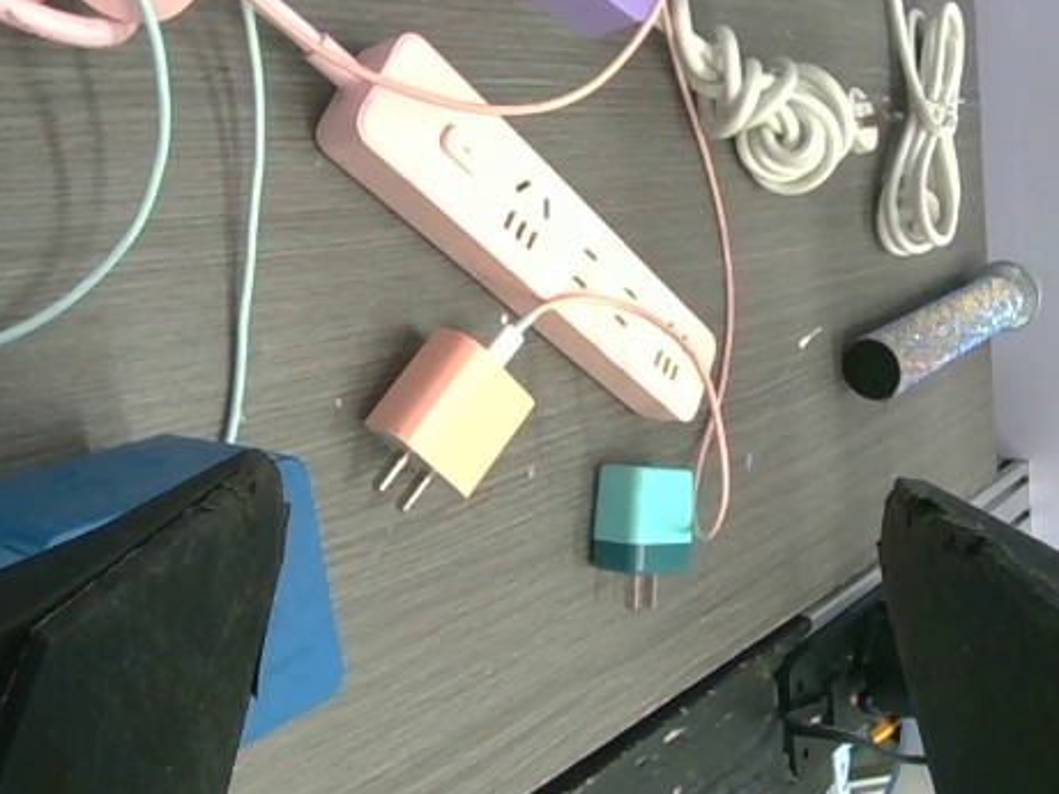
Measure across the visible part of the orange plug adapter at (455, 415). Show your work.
Physical span ≈ 4.4 cm
Edges: (400, 373), (500, 450)
Span in the image = √((500 - 400)² + (450 - 373)²) = 126 px
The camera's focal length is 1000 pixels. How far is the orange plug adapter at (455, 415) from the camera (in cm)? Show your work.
Distance = focal length · physical span / span in the image = 1000 · 4.4 / 126 = 34.9 cm
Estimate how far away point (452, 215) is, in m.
0.332
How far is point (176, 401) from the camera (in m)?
0.289
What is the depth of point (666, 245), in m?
0.465
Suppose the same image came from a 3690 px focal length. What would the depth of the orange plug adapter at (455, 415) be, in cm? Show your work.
Distance = focal length · physical span / span in the image = 3690 · 4.4 / 126 = 128.9 cm
